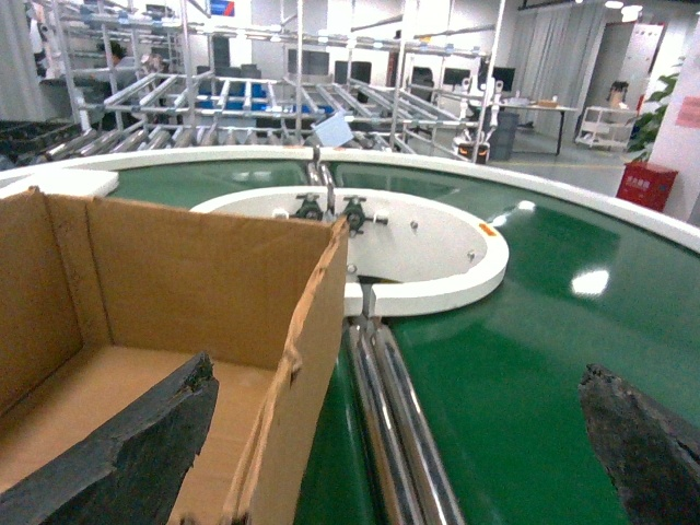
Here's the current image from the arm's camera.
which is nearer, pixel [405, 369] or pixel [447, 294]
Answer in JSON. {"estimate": "pixel [405, 369]"}
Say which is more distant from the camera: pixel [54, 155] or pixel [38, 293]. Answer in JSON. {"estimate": "pixel [54, 155]"}
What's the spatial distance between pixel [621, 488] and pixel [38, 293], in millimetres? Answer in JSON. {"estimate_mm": 535}
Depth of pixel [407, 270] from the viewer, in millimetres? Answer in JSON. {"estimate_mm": 1116}
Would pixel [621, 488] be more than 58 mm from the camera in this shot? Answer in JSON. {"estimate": true}
